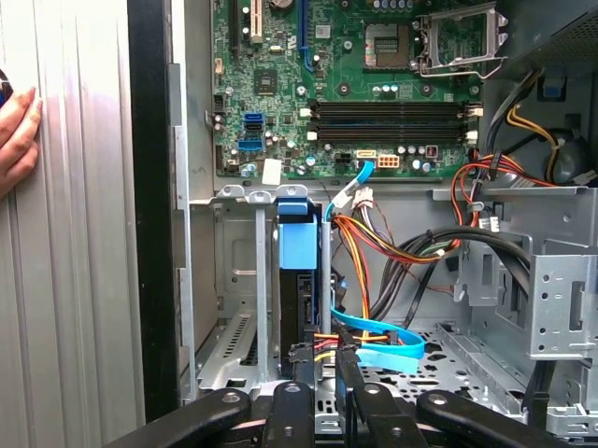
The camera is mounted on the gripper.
What's nearer the camera in this picture, the disk at (299, 290) or point (44, 181)?
Pretty sure it's the disk at (299, 290).
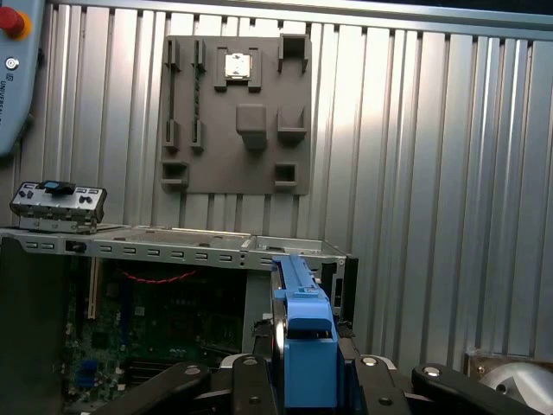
What's nearer the camera in this picture, the disk at (303, 333) or point (520, 386)?
Pretty sure it's the disk at (303, 333).
